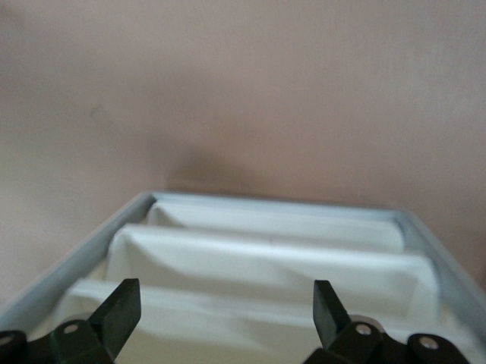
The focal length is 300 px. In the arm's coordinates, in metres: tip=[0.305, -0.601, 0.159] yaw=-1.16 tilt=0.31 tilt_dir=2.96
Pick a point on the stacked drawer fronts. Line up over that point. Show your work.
Stacked drawer fronts: at (266, 262)
Spot straight below the gripper: (262, 191)
Offset right in the picture ≈ 0.014 m
Offset up in the picture ≈ -0.029 m
Picture right, in the arm's axes = (cos(yaw), sin(yaw)) = (cos(-1.16), sin(-1.16)) = (0.399, -0.917)
Picture up, in the arm's axes = (-sin(yaw), cos(yaw)) = (0.917, 0.399)
Move = offset right × picture right + offset up × picture up = 0.014 × (0.399, -0.917) + (-0.029) × (0.917, 0.399) = (-0.021, -0.024) m
Goal = tip + move = (0.305, -0.601) + (-0.021, -0.024) = (0.284, -0.625) m
Distance to move = √((-0.021)² + (-0.024)²) = 0.032 m
Lined up before moving (within 0.02 m)? 0.032 ≥ 0.02, so no
